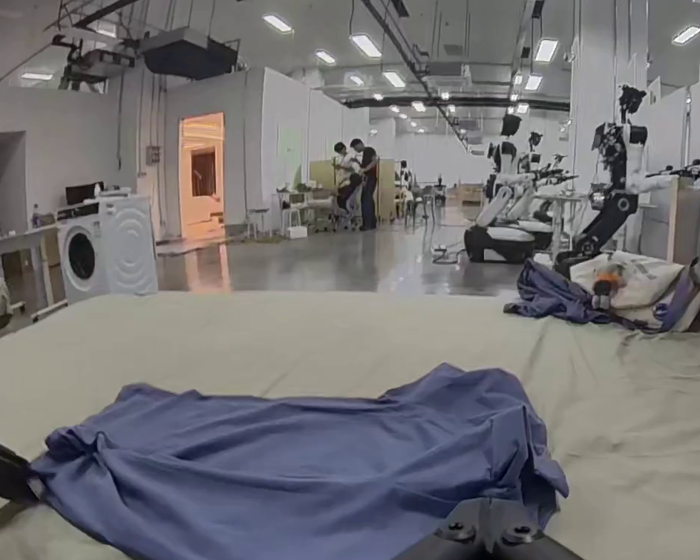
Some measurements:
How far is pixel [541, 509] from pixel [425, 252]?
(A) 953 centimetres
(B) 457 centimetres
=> B
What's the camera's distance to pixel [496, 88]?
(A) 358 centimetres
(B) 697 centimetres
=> B
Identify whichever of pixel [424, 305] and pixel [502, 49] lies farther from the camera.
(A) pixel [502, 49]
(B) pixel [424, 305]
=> A
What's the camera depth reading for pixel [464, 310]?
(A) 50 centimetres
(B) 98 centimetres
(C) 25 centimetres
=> B
